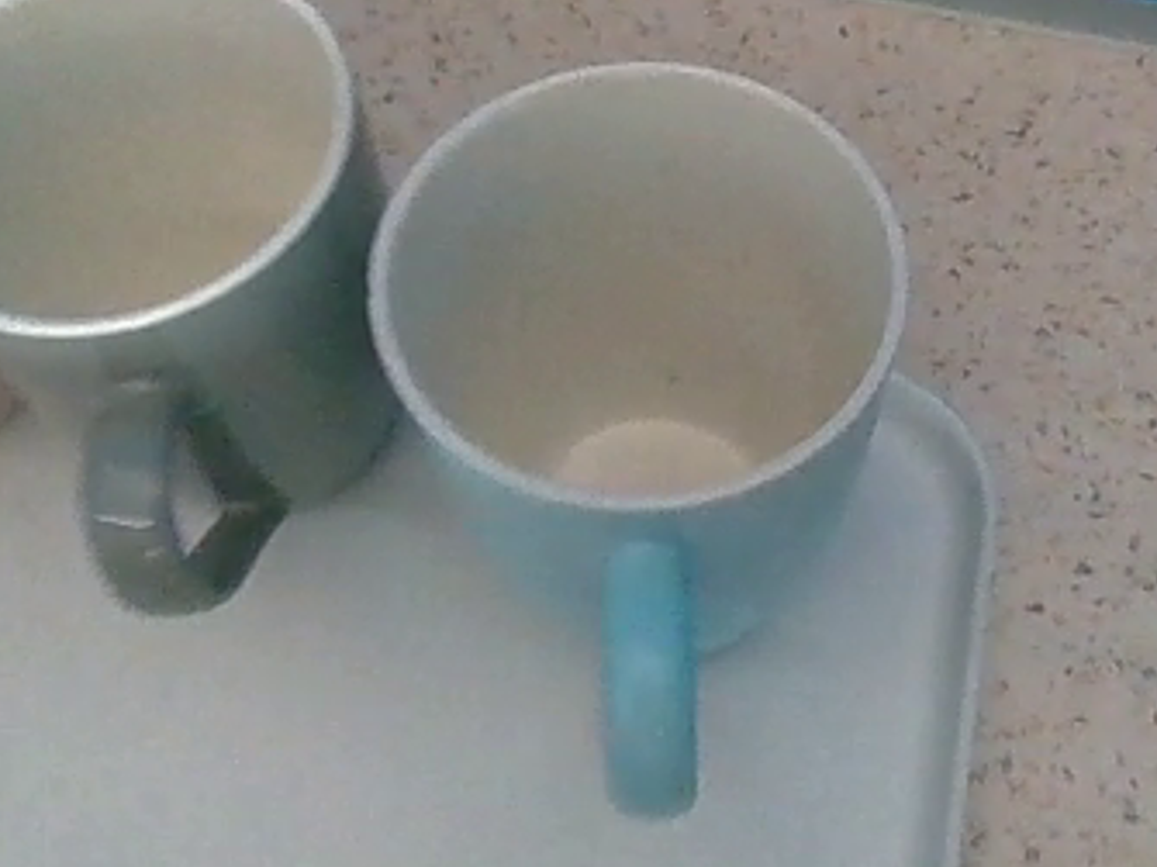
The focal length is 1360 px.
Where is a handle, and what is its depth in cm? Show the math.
Location: (126, 495)
Endpoints: (96, 420), (234, 589)
Apparent size = sqrt((234 - 96)**2 + (589 - 420)**2) = 218 px
Physical size ~ 3.6 cm
Depth = focal length * physical size / apparent size = 1360 * 3.6 / 218 = 22.5 cm
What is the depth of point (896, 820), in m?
0.27
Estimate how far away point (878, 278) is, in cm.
20.9
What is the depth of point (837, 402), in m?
0.23
